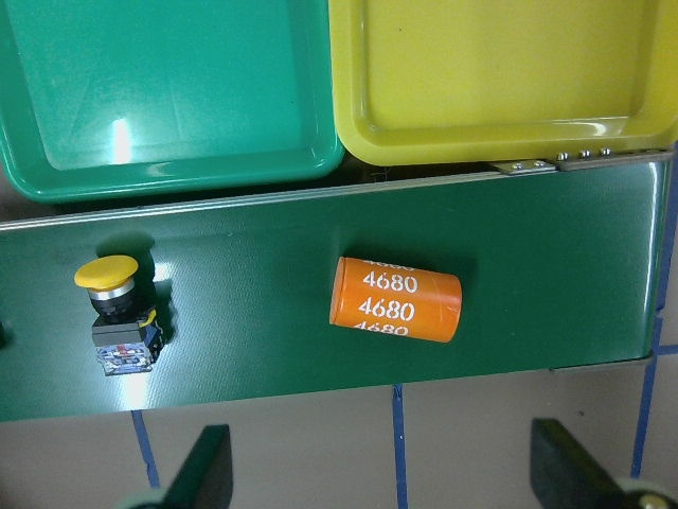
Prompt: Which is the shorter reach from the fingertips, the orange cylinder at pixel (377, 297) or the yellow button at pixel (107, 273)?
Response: the orange cylinder

